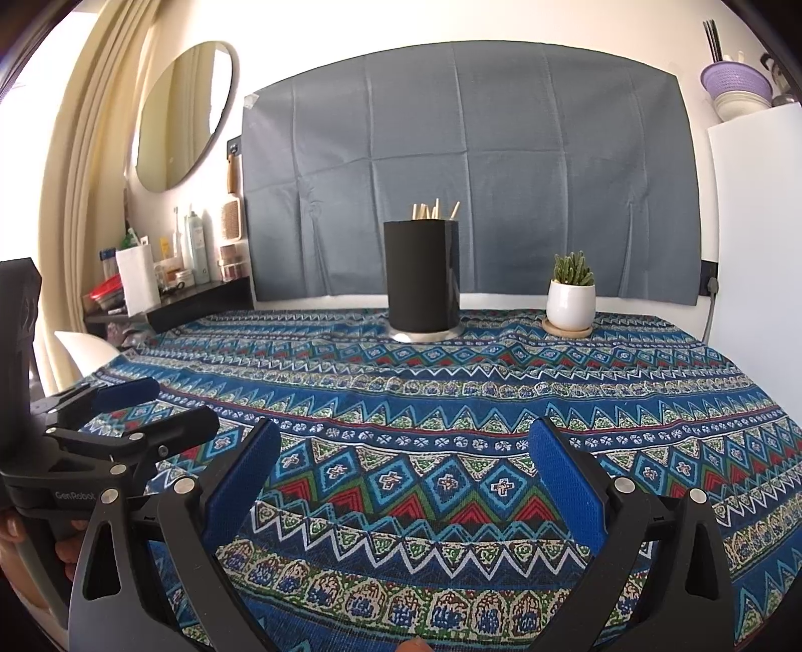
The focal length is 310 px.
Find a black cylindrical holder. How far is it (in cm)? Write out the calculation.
Pixel: (421, 250)
Endpoints: (420, 219), (425, 333)
Span in pixels = sqrt((425 - 420)^2 + (333 - 219)^2) = 114 px
Actual span: about 15.1 cm
Depth = focal length * actual span / span in pixels = 310 * 15.1 / 114 = 41.1 cm
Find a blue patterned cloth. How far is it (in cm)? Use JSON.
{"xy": [402, 514], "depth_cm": 15.5}
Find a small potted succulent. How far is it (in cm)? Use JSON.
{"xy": [572, 291], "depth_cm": 38.1}
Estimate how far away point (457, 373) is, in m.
0.314
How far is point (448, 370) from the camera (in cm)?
32.4
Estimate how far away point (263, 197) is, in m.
0.698
